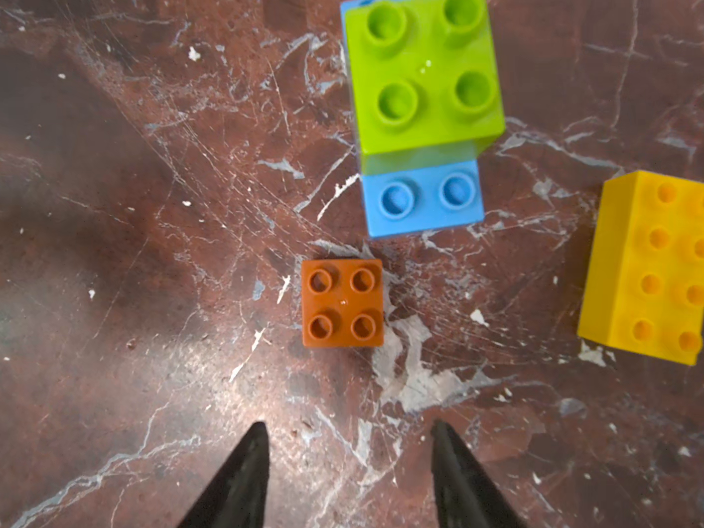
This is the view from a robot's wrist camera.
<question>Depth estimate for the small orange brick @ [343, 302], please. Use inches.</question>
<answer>Approximately 5.1 in.</answer>
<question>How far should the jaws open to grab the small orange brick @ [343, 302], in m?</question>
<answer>Approximately 0.032 m.</answer>
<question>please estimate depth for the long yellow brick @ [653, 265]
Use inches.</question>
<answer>Approximately 4.9 in.</answer>
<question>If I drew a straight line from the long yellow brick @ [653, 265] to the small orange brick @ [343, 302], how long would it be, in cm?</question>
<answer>Approximately 11.7 cm.</answer>
